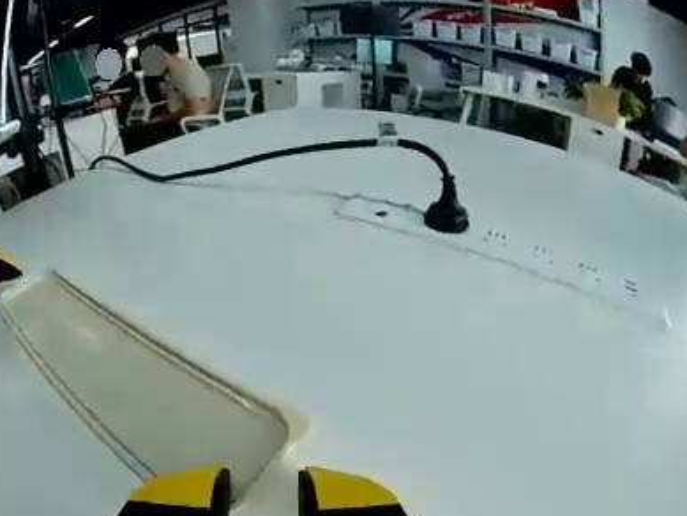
Estimate the camera's range to the surface at (566, 463). I need it in m.
0.117
I need to know: is the surface at (419, 52) over 2 m from the camera? Reply YES or NO.
YES
Estimate the distance between the camera and the surface at (357, 29). I need it in m.
3.140
For the surface at (507, 244) and the surface at (235, 174), whose distance to the camera is larger?
surface at (235, 174)
